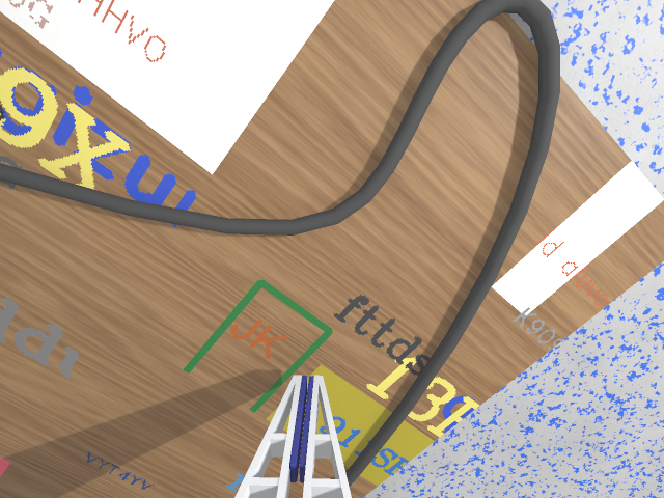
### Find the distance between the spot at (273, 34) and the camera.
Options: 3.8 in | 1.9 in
3.8 in

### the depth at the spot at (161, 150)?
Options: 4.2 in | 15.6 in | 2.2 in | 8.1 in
4.2 in

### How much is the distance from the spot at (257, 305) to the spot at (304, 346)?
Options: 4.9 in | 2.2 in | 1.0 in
1.0 in

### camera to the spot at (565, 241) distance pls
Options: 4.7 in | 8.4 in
4.7 in

